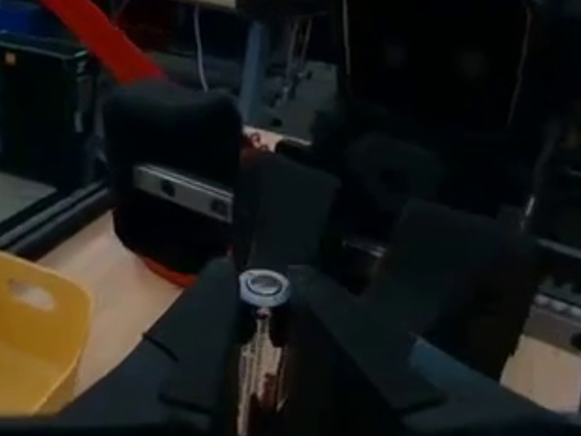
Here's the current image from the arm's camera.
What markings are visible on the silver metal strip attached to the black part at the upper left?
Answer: The strip has dark, round marks along it that resemble holes or screws.
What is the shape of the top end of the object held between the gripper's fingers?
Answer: Round
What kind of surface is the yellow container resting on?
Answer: It is resting on a light tan surface that resembles wood.
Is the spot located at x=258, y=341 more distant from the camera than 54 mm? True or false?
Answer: true
